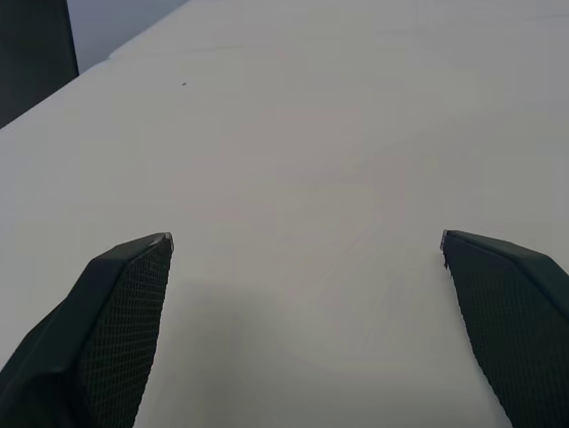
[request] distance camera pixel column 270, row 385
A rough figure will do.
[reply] 0.09 meters
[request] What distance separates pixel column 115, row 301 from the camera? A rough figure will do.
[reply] 0.07 meters
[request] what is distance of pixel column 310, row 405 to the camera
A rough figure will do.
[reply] 0.09 meters
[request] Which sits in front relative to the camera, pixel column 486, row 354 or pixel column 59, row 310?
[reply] Pixel column 59, row 310
